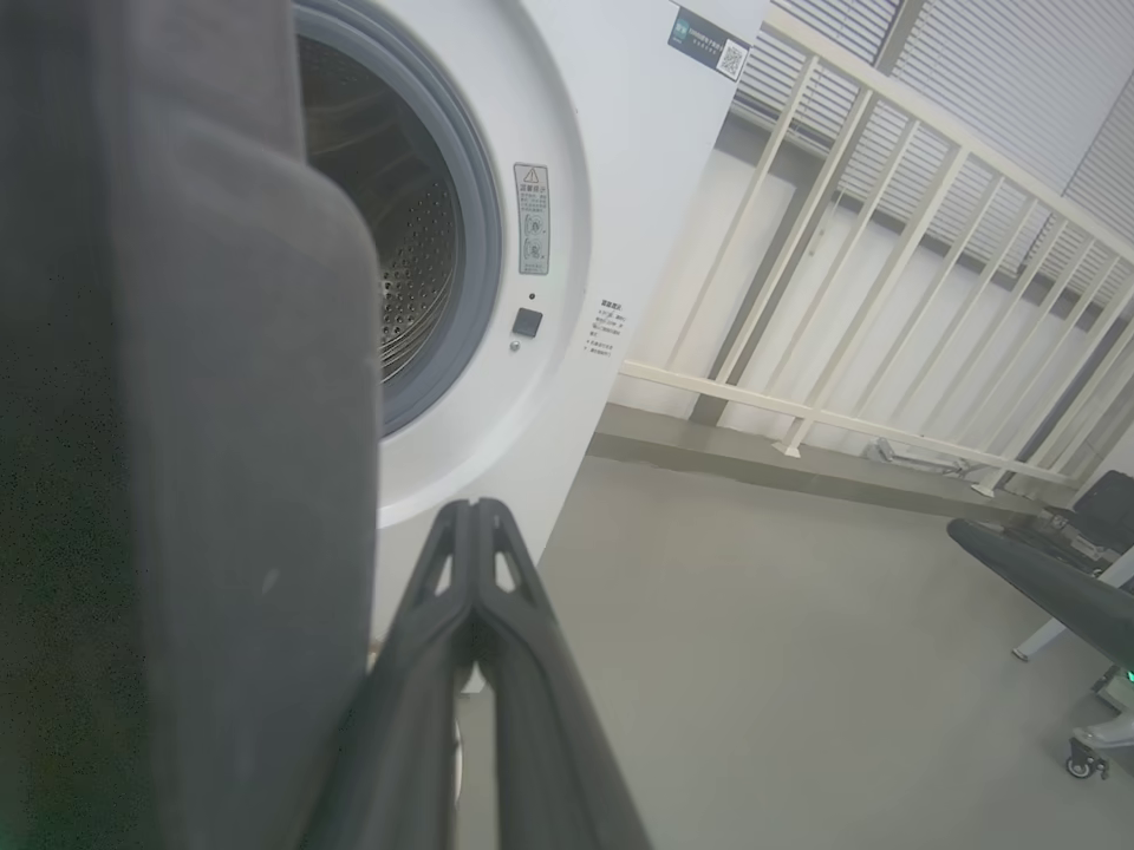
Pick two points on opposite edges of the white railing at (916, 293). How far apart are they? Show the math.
Real size ≈ 83.5 cm
Endpoints: (850, 431), (988, 145)
Size in the image = √((988 − 850)² + (431 − 145)²) = 318 px
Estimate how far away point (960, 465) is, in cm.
205.7
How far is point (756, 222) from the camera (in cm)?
150.4
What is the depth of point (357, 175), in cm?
42.7
